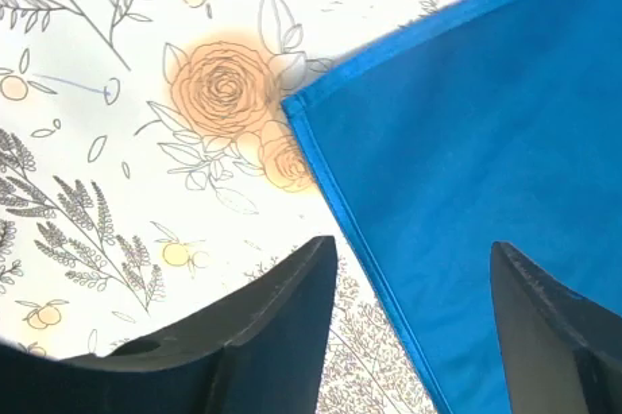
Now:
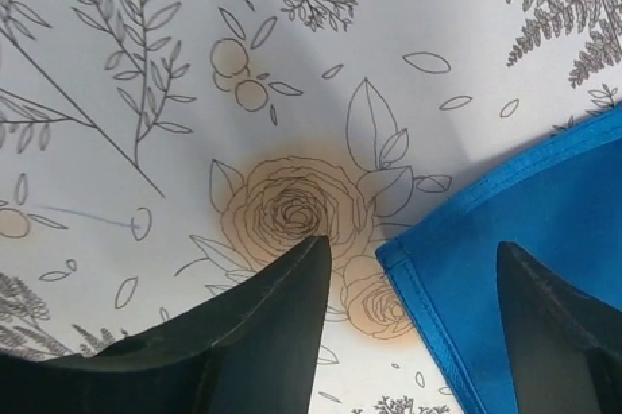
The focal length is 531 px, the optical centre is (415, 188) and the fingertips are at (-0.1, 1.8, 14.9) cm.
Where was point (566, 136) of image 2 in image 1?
[407, 32]
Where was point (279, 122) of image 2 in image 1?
[213, 16]
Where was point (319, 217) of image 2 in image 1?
[241, 89]
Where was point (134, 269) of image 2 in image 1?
[104, 128]
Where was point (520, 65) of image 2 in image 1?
out of view
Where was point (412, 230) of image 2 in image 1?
[307, 95]
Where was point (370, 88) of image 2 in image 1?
out of view
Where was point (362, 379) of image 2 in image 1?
[276, 228]
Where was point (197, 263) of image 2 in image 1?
[152, 124]
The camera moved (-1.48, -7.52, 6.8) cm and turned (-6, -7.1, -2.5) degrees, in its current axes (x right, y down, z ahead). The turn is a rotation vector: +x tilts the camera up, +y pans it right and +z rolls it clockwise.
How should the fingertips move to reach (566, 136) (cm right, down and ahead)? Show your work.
Same point in image 1: (407, 32)
Lens distortion: small
With the camera's turn undone = (407, 32) rotated by (6, 7.1, 2.5) degrees = (482, -31)
Shift in y = -31 - 136 = -167 px
Pixels from centre = -31 - 188 = -219 px
Depth = (focal length × move down - pixels from centre × move ahead) / shift = (531 × (-7.52) - (-219) × 6.8) / (-167) = (-3993.12 - (-1489.2)) / (-167) = -2503.92 / (-167) = 15.0 cm
Right of the camera = (x - centre x) × depth / focal length = (566 - 415) × 15.0 / 531 = 4.3 cm
Down from the camera = (y - centre y) × depth / focal length = (136 - 188) × 15.0 / 531 = -1.5 cm
Offset = (right, down, depth) - fingertips = (4.3, -1.5, 15.0) - (-0.1, 1.8, 14.9) = (4.4, -3.3, 0.1) cm
Is that point where the fingertips would close? no
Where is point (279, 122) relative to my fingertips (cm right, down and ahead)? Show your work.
Same point in image 1: (213, 16)
Lens distortion: small
With the camera's turn undone = (213, 16) rotated by (6, 7.1, 2.5) degrees = (288, -47)
Shift in y = -47 - 122 = -169 px
Pixels from centre = -47 - 188 = -235 px
Depth = (focal length × move down - pixels from centre × move ahead) / shift = (531 × (-7.52) - (-235) × 6.8) / (-169) = (-3993.12 - (-1598)) / (-169) = -2395.12 / (-169) = 14.2 cm
Right of the camera = (x - centre x) × depth / focal length = (279 - 415) × 14.2 / 531 = -3.6 cm
Down from the camera = (y - centre y) × depth / focal length = (122 - 188) × 14.2 / 531 = -1.8 cm
Offset = (right, down, depth) - fingertips = (-3.6, -1.8, 14.2) - (-0.1, 1.8, 14.9) = (-3.5, -3.6, -0.7) cm
Is that point where the fingertips would close? no
